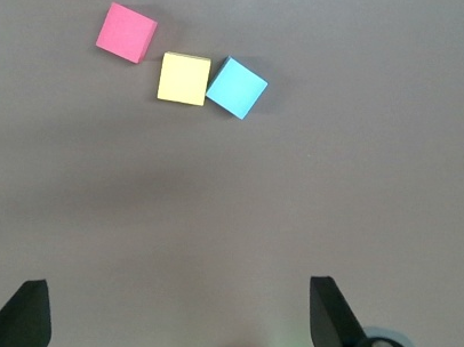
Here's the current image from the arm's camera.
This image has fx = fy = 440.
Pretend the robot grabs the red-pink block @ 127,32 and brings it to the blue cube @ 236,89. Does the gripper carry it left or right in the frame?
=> right
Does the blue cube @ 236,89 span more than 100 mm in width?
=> nope
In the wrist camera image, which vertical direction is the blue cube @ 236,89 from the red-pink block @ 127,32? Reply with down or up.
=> down
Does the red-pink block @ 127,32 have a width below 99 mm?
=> yep
